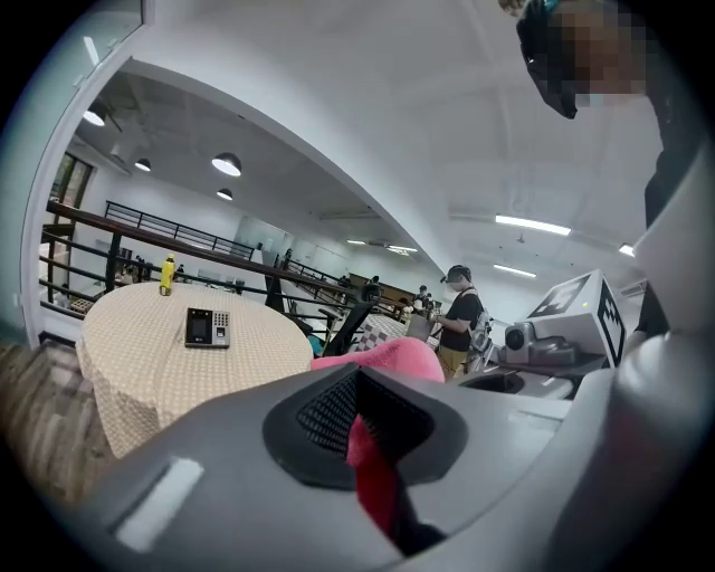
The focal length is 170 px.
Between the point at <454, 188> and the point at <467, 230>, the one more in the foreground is the point at <454, 188>.
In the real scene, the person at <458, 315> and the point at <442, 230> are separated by 3.43 metres, point to point.
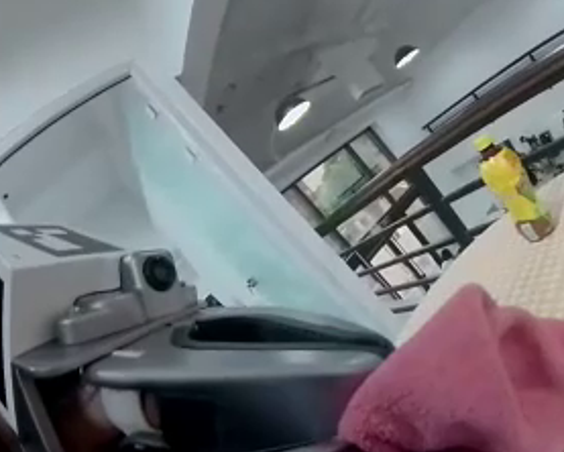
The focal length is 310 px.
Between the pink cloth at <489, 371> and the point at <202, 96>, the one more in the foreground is the pink cloth at <489, 371>.
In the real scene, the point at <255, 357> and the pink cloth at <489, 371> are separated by 0.08 metres, point to point.
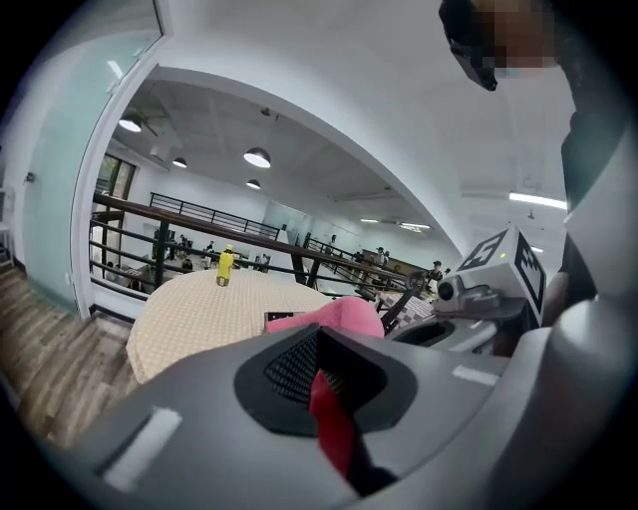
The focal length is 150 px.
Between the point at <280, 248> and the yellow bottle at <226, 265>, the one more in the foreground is the yellow bottle at <226, 265>.
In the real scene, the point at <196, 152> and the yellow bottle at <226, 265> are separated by 6.72 metres, point to point.
